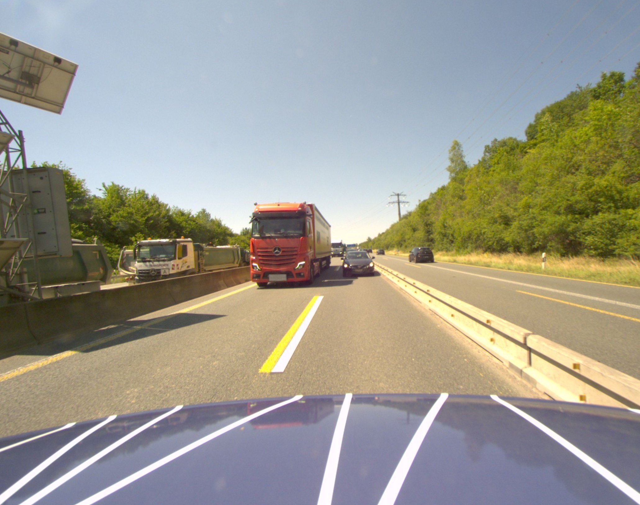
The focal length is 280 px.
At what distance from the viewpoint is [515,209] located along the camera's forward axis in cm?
2070

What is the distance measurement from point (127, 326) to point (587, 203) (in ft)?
67.2

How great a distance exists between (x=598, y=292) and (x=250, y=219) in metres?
12.9

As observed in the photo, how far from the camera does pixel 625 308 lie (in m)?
6.02

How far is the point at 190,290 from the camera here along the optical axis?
10968 mm

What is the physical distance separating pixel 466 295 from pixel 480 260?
14.7 meters

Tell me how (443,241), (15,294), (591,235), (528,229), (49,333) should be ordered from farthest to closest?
(443,241), (528,229), (591,235), (15,294), (49,333)

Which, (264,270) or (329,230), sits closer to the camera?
(264,270)

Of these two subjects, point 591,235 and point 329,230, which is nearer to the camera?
point 591,235

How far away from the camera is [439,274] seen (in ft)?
50.4

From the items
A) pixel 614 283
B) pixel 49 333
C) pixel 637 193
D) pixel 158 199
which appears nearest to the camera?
pixel 49 333

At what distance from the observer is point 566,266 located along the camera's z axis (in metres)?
12.9

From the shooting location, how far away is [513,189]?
89.6 ft

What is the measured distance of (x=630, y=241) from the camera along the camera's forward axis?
11525 millimetres

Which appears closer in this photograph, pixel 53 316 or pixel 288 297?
pixel 53 316

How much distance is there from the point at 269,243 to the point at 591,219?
1644 centimetres

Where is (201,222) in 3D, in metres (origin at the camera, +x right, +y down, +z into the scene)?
(-24.36, -6.37, 62.73)

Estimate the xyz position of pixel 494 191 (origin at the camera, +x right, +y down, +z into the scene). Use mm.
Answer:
(22945, -8022, 34730)

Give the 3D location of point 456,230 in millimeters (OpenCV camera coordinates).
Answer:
(16892, -2700, 32948)

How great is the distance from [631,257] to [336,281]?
13516 mm

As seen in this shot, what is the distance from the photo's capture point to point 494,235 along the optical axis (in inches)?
868

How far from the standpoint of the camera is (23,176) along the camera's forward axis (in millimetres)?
7113

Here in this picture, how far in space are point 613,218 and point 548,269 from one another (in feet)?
13.1
